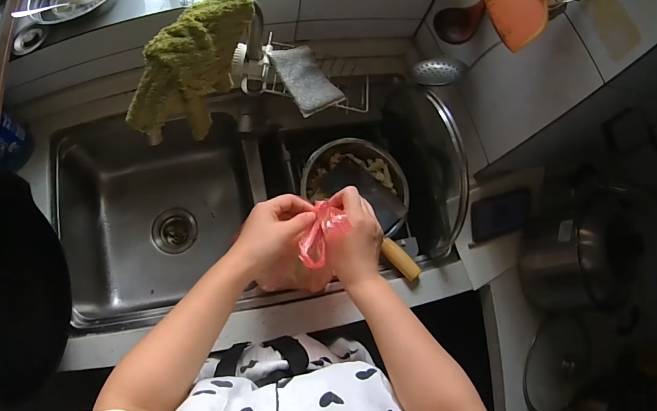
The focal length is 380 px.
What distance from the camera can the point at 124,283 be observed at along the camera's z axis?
72.4cm

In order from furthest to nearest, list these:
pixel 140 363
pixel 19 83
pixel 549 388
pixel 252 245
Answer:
pixel 549 388, pixel 19 83, pixel 252 245, pixel 140 363

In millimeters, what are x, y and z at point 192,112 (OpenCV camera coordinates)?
(-177, -128, 466)

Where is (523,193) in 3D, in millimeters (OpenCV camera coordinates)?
(406, -33, 699)

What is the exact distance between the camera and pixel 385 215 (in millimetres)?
692

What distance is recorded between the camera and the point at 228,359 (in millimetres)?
478

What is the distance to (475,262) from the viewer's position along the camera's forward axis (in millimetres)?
687

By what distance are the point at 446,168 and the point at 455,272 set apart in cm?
19.7

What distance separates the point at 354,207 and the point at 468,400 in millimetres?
254

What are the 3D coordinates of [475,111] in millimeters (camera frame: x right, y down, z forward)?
(268, -170, 621)

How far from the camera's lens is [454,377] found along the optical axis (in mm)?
346

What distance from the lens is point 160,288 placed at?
0.76 meters

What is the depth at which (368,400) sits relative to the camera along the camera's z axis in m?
0.32

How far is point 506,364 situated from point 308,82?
63.5 centimetres

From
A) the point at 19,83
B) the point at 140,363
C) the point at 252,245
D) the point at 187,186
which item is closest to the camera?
the point at 140,363

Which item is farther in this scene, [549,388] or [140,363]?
[549,388]

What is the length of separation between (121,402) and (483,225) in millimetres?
667

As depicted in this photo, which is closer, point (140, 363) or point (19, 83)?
point (140, 363)

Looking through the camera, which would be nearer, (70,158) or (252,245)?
(252,245)

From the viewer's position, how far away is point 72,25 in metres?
0.47

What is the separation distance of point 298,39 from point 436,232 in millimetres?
465

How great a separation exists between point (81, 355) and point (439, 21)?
84.3 cm

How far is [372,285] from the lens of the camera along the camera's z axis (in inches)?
16.95
